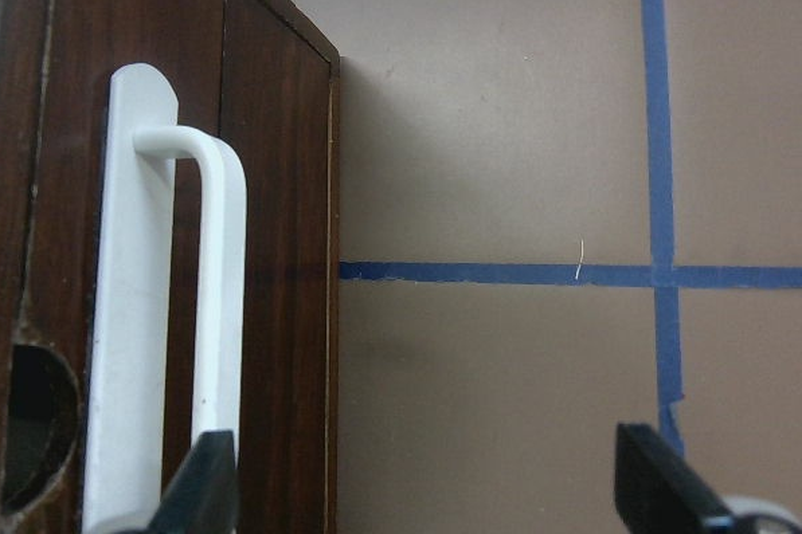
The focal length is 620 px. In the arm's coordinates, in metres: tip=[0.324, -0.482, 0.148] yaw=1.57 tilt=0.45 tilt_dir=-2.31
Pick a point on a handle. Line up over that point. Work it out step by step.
Handle: pixel (147, 141)
Going straight down, the gripper lands at: (507, 393)
Error right in the picture ≈ -0.075 m
Error up in the picture ≈ 0.084 m
Picture right, in the arm's axes = (cos(yaw), sin(yaw)) = (cos(1.57), sin(1.57)) = (0.001, 1.000)
Picture up, in the arm's axes = (-sin(yaw), cos(yaw)) = (-1.000, 0.001)
Move = error right * picture right + error up * picture up = -0.075 * (0.001, 1.000) + 0.084 * (-1.000, 0.001) = (-0.084, -0.075) m
New position = tip + move = (0.324, -0.482) + (-0.084, -0.075) = (0.240, -0.557) m
Length of the move = sqrt((-0.084)^2 + (-0.075)^2) = 0.113 m
Already lined up (within 0.02 m)? 0.113 >= 0.02, so no
